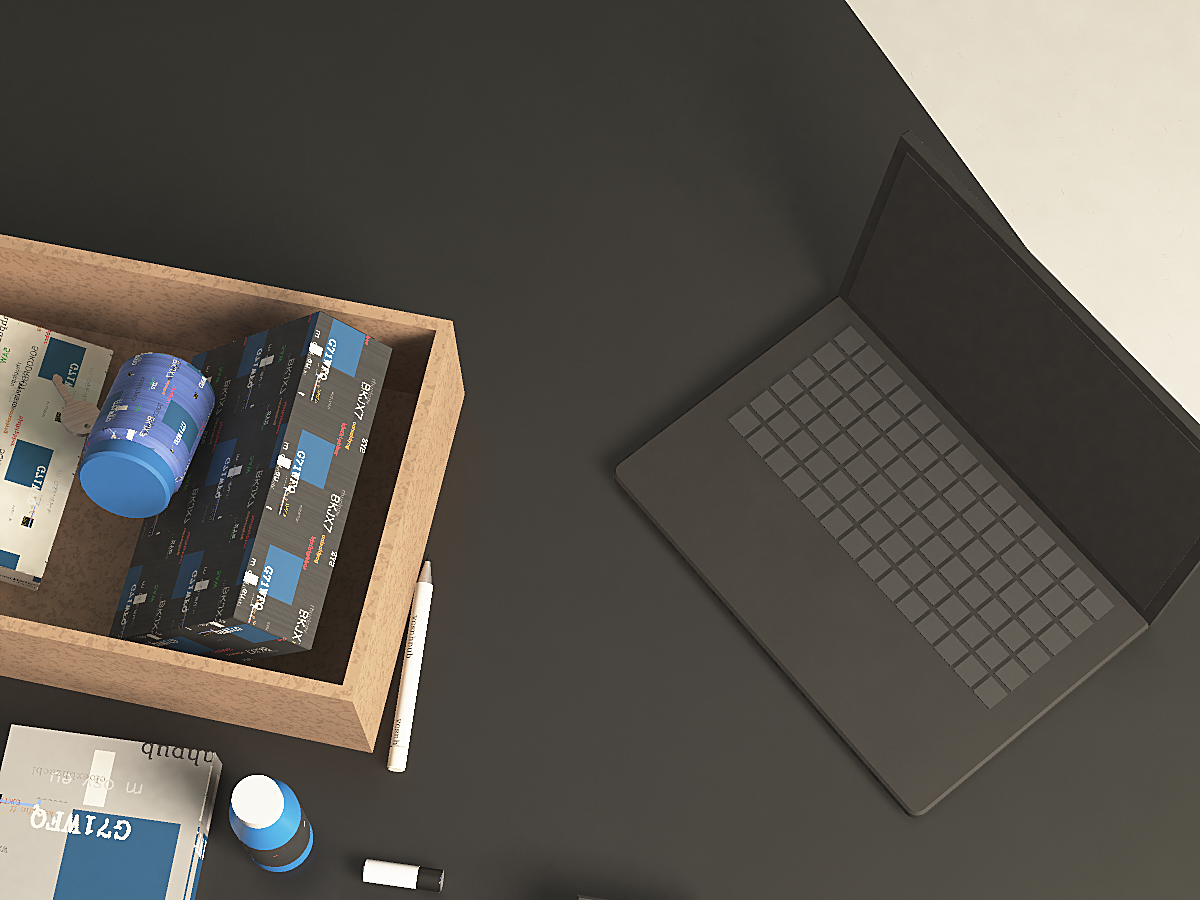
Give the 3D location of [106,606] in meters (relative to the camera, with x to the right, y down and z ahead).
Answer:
(-0.329, 0.104, 1.678)

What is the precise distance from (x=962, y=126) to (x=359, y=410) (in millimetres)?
1309

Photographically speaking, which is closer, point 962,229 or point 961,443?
point 962,229

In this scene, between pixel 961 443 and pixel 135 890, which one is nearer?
pixel 135 890

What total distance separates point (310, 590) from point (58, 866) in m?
0.24

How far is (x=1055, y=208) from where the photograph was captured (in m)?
2.70

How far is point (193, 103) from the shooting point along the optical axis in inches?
71.76

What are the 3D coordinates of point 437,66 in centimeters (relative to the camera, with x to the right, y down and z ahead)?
(-11.8, -27.9, 183.1)

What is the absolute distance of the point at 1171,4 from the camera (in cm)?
278.8

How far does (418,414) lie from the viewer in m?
1.60

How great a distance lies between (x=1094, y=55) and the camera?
2765mm

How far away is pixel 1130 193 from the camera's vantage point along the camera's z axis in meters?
2.70

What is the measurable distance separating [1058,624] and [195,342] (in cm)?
61.4

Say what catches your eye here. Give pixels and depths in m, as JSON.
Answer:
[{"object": "jar", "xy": [145, 435], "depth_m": 1.566}, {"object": "bottle", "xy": [270, 823], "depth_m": 1.526}]

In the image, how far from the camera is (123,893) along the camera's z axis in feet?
5.18

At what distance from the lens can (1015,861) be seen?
1.61m

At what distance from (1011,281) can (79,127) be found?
0.69 m
